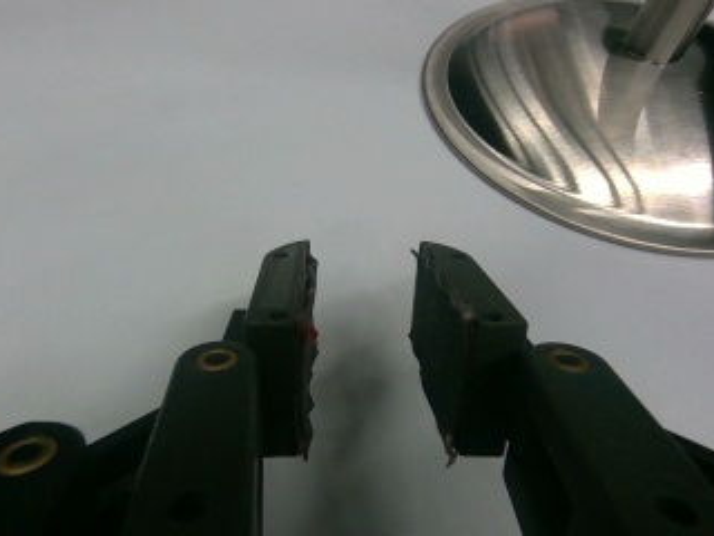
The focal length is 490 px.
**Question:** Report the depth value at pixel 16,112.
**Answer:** approximately 0.169 m

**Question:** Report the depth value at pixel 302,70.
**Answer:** approximately 0.191 m

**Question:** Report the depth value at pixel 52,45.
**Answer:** approximately 0.196 m

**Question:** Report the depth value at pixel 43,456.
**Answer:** approximately 0.048 m

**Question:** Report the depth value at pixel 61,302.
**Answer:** approximately 0.124 m

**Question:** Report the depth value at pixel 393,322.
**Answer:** approximately 0.126 m

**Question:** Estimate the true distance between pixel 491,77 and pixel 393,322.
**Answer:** approximately 0.113 m

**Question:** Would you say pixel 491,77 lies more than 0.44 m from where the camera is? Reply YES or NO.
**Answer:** NO

